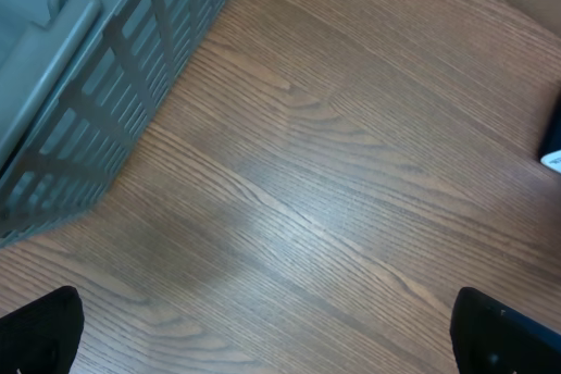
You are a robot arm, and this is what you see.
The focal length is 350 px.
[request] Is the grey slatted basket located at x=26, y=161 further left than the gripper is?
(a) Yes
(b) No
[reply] a
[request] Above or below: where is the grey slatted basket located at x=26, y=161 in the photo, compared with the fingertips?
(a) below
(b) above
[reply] b
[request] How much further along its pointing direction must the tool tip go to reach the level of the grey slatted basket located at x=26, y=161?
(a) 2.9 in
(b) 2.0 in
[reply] a
